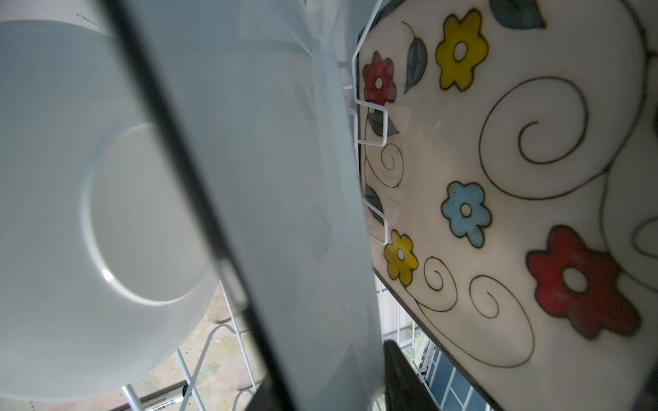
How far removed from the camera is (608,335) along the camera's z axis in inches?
3.17

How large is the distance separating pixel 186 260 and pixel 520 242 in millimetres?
191

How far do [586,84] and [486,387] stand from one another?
0.148 metres

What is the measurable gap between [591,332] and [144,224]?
20.7 cm

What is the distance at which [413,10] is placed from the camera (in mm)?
148

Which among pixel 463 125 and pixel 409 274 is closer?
pixel 463 125

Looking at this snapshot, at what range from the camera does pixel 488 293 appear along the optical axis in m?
0.131

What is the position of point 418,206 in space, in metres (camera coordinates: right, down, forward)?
(0.069, 0.002, 0.181)

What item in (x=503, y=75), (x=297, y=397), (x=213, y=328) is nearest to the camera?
(x=297, y=397)

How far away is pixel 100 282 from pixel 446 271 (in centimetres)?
19.2

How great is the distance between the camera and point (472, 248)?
13.9 centimetres

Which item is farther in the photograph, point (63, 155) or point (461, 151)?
point (461, 151)

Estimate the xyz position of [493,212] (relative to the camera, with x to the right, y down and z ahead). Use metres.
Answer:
(0.087, 0.004, 0.123)

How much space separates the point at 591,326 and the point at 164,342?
0.708 feet

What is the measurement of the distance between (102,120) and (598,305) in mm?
220

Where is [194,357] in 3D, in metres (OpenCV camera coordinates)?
(-0.164, 0.174, 0.287)

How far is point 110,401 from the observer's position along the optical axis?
0.902 ft

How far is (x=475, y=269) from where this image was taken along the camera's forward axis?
5.45 inches

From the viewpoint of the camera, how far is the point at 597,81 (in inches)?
3.15

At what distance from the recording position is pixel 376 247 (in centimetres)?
24.8

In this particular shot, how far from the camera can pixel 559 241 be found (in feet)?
0.312

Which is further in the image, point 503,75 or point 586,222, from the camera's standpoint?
point 503,75

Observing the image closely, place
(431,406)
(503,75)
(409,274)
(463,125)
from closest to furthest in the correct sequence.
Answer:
(431,406)
(503,75)
(463,125)
(409,274)
